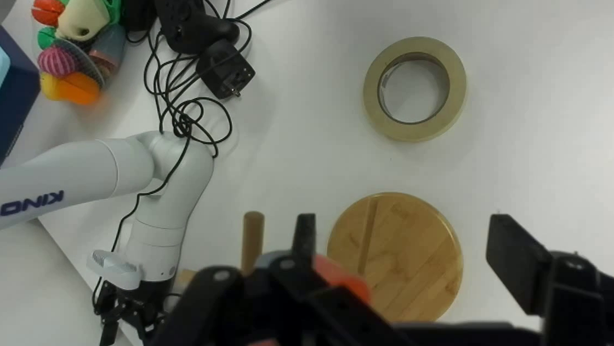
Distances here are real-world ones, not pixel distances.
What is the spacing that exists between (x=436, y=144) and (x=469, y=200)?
72mm

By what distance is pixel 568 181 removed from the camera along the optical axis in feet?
1.305

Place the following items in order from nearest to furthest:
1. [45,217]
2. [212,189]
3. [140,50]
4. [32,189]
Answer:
1. [32,189]
2. [212,189]
3. [140,50]
4. [45,217]

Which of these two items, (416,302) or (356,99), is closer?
(416,302)

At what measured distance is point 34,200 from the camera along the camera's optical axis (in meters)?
0.375

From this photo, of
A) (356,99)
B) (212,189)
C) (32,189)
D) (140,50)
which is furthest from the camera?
(140,50)

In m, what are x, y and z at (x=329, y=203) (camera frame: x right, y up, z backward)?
(0.029, -0.038, -0.503)

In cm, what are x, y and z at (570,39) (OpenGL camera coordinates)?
(26.8, 13.6, -40.0)

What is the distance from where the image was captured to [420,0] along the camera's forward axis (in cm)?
46.9

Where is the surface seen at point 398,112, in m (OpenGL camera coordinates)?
(0.108, 0.071, -0.470)

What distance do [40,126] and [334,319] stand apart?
0.812m

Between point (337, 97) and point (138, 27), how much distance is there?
1.084 feet

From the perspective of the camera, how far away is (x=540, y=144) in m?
0.410

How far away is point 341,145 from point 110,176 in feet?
0.865

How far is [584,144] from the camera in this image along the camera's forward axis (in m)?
0.393

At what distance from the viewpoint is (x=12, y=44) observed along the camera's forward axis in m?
0.730

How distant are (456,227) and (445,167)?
6.9 cm

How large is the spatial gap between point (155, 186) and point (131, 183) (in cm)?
5.9

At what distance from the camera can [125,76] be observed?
2.134ft

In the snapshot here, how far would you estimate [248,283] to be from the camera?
0.119 meters

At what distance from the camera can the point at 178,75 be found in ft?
1.949

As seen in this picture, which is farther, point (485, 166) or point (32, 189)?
point (485, 166)

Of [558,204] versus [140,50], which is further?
[140,50]
